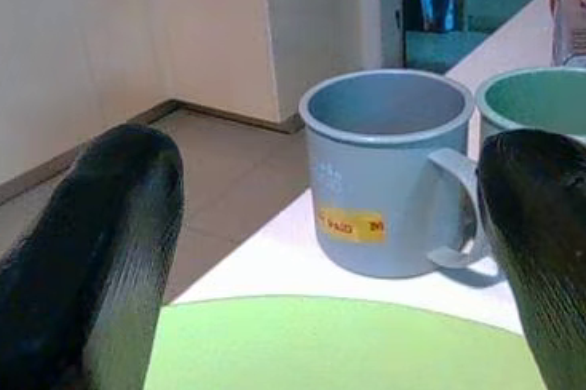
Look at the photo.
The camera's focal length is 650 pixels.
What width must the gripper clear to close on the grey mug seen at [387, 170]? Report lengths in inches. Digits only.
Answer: 2.6
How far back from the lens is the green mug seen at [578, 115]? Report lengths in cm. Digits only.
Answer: 32.8
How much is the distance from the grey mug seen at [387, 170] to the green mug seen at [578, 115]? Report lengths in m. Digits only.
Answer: 0.115
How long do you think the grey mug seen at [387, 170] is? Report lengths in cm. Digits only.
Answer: 10.7
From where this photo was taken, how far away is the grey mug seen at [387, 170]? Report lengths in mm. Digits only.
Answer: 284
